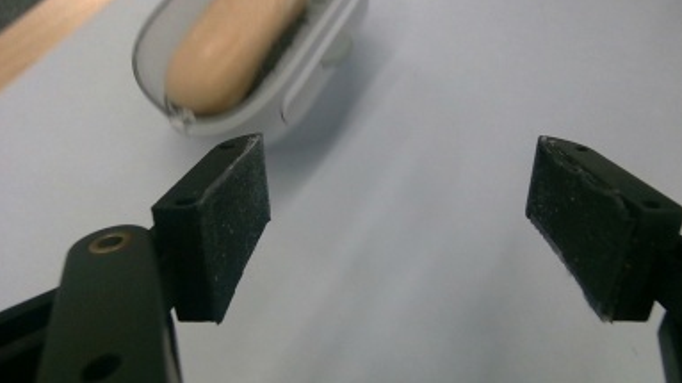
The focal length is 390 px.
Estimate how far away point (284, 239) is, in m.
0.205
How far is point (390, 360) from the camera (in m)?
0.185
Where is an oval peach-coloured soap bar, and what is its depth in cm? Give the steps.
Location: (223, 48)
Edge pixels: (201, 15), (264, 58)
Size in the image = √((264 − 201)² + (58 − 15)²) = 76 px
Real size ≈ 3.7 cm
Depth = focal length × real size / size in the image = 390 × 3.7 / 76 = 19.0 cm
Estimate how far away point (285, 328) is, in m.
0.189
